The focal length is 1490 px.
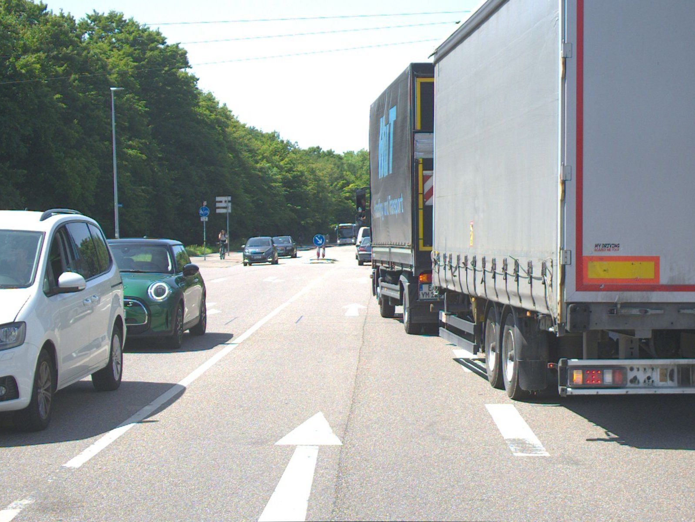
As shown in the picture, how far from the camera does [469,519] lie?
26.6 ft

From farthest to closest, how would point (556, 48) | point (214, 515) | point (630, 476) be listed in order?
1. point (556, 48)
2. point (630, 476)
3. point (214, 515)

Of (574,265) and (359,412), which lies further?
(359,412)

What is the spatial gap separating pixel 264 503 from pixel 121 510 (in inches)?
31.5

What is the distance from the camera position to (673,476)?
31.2 ft

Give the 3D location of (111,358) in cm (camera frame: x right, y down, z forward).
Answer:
(-213, 87, 1348)

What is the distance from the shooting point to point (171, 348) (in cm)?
1929

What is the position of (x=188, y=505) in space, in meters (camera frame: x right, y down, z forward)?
(-0.89, 1.36, 8.38)

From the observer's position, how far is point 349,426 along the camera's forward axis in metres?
11.8

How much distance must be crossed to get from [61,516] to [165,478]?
4.38ft

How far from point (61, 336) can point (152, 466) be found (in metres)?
1.94

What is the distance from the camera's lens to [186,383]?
15106 mm

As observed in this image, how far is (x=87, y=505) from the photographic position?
8305 mm

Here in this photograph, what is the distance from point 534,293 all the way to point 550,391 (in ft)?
3.31

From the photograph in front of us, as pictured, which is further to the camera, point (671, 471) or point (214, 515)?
point (671, 471)

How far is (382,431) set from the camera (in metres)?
11.6

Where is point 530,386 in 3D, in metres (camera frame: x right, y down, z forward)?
(1.62, 1.11, 13.22)

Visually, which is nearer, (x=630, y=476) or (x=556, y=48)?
(x=630, y=476)

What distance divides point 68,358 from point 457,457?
3.36 m

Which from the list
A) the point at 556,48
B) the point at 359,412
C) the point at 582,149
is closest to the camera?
the point at 582,149

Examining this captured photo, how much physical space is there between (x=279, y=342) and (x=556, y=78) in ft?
32.1

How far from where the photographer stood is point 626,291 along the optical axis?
33.4 feet

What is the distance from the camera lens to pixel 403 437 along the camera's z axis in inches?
440
